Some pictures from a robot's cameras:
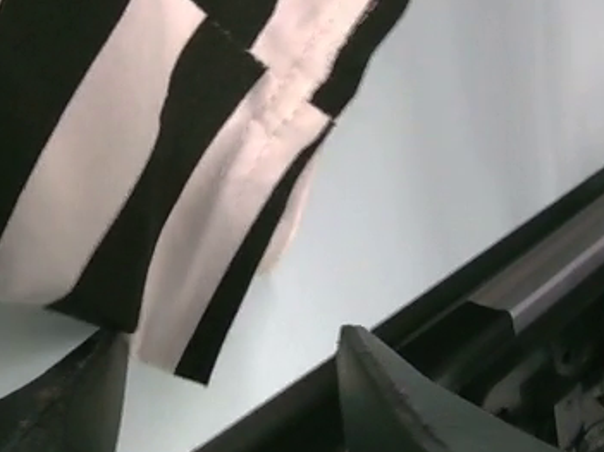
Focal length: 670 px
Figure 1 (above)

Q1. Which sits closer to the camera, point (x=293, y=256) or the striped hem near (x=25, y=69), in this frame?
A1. the striped hem near (x=25, y=69)

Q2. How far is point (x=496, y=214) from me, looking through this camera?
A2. 23.9 cm

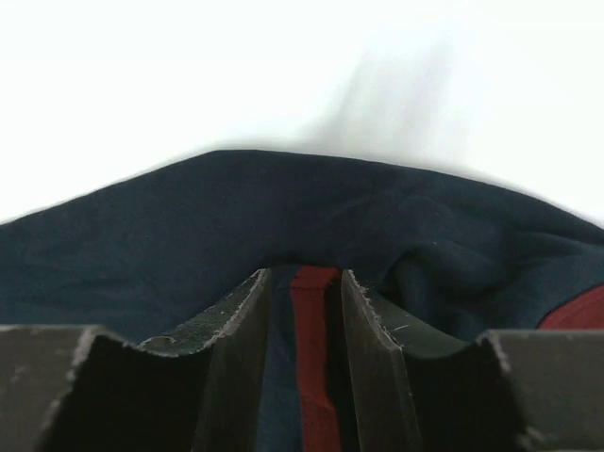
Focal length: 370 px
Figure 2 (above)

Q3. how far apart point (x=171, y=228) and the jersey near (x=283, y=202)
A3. 6.7 cm

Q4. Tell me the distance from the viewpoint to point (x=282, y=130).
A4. 21.0 cm

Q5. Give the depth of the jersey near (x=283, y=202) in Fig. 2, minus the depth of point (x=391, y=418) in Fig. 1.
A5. 10.2 cm

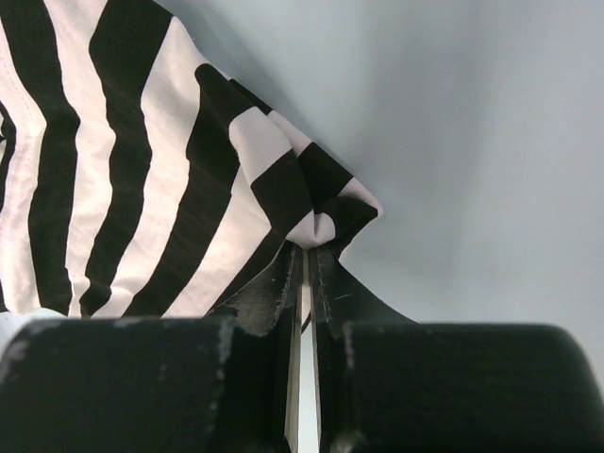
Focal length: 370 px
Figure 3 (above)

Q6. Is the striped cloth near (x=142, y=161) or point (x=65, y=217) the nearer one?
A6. the striped cloth near (x=142, y=161)

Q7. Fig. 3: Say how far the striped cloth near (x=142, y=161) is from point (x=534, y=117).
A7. 17.7 cm

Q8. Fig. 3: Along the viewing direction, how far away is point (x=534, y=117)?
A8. 11.5 cm

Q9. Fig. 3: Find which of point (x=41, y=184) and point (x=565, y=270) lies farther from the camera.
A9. point (x=41, y=184)

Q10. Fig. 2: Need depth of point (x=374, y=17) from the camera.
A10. 20.1 cm

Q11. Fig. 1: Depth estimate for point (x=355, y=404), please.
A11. 13.2 cm

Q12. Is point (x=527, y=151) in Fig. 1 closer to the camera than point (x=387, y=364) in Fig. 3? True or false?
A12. false

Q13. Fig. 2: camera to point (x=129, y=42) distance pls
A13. 21.1 cm

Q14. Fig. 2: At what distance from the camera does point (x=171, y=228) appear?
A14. 20.9 cm

